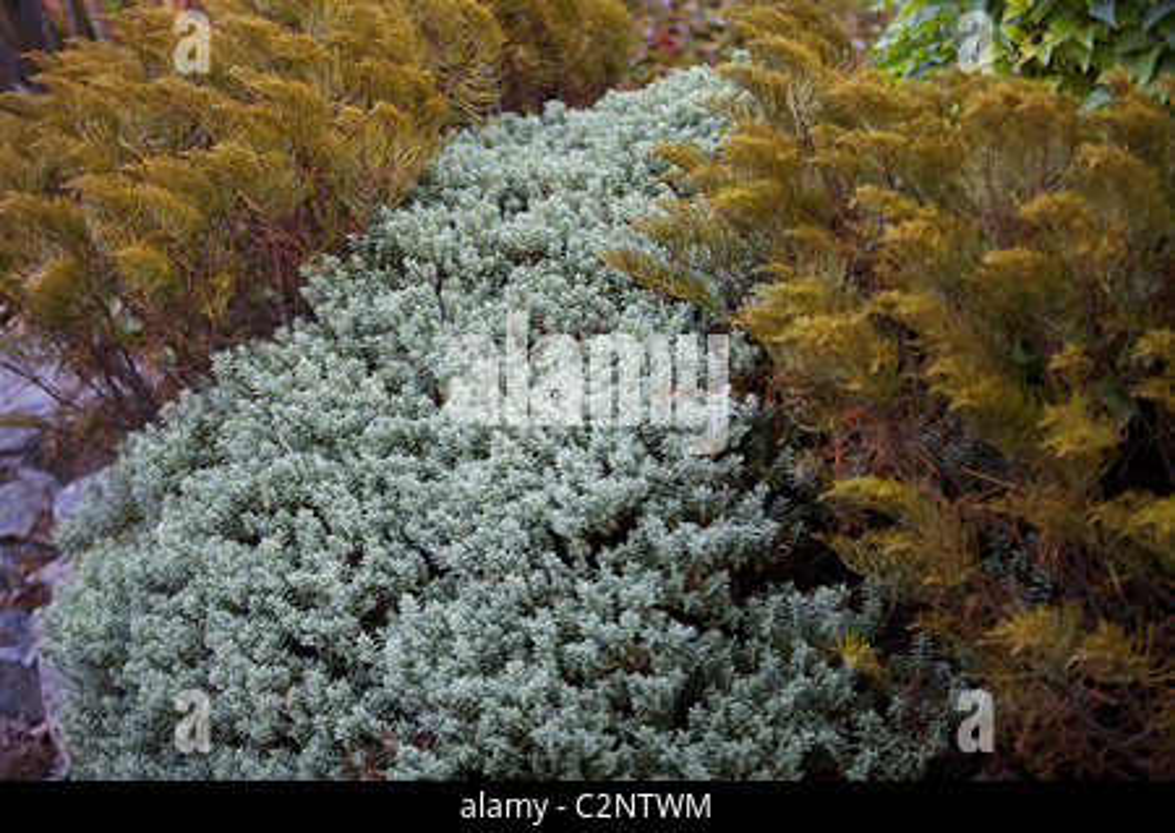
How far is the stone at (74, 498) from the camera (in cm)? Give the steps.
Opposite edges: (52, 512), (103, 471)
Actual span ≈ 30.2 cm
Span in the image = sqrt((103 - 52)^2 + (512 - 471)^2) = 65 px
Focal length ≈ 870 px
Depth = focal length * actual span / span in the image = 870 * 30.2 / 65 = 404.2 cm
